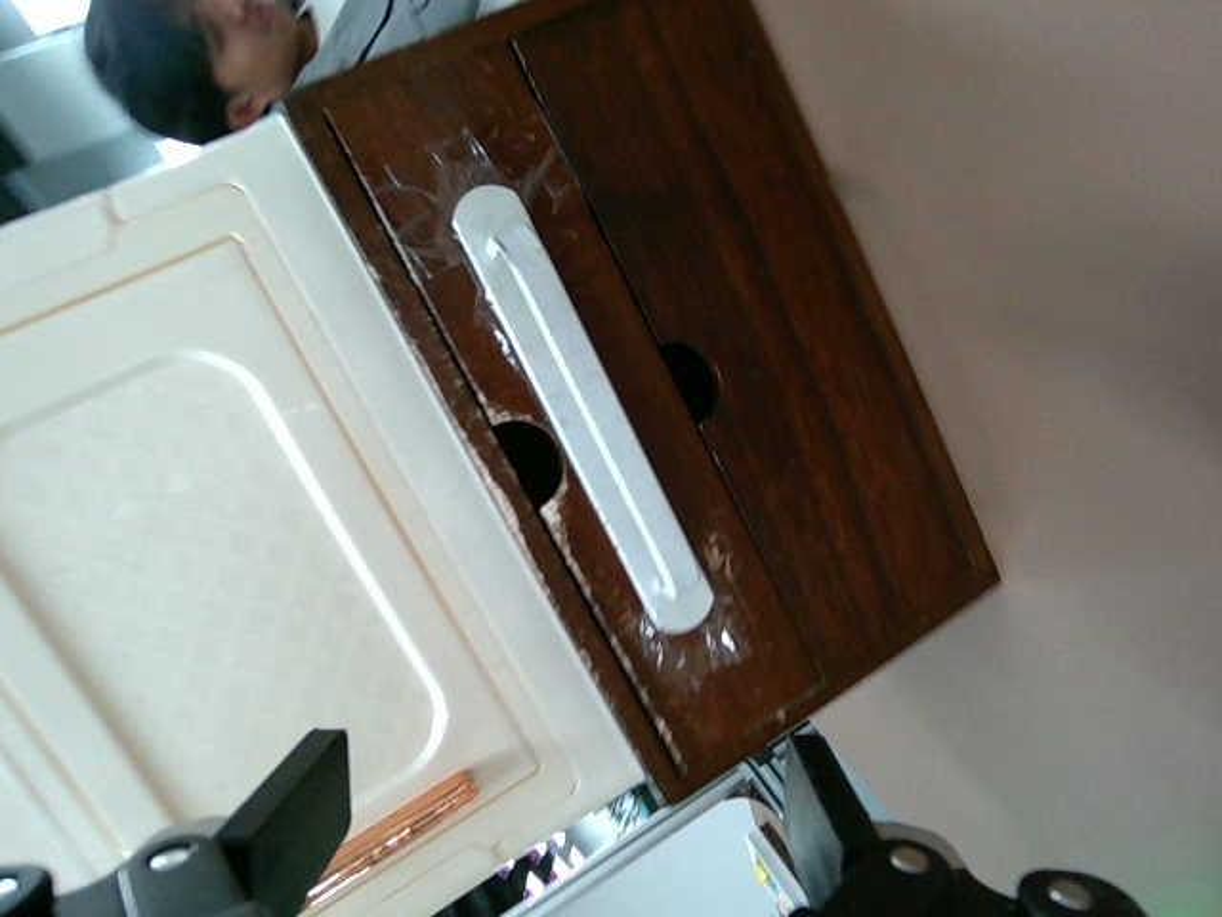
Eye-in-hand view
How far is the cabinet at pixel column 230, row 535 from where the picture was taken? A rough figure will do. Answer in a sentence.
The camera is 304 millimetres from the cabinet at pixel column 230, row 535.
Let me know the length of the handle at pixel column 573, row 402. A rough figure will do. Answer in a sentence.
I make the handle at pixel column 573, row 402 about 214 millimetres.
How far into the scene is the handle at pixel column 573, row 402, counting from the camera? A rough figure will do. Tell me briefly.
Roughly 312 millimetres from the viewpoint.
